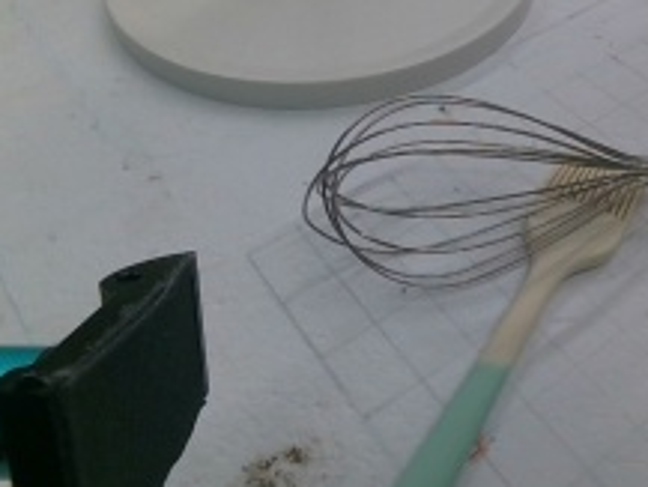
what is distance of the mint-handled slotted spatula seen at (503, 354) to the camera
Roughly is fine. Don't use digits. seven inches
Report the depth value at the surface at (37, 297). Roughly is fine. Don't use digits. nine inches
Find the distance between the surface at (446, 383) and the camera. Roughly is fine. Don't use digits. seven inches
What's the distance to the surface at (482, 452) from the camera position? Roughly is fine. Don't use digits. seven inches
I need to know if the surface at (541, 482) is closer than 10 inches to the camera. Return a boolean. true
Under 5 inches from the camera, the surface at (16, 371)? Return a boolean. true
